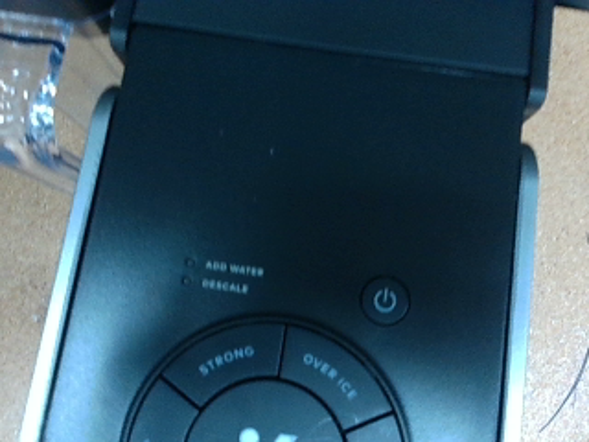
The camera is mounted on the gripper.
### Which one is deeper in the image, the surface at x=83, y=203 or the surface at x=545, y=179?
surface at x=545, y=179

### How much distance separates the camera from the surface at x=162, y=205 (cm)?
14.6

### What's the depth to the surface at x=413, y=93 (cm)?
15.2

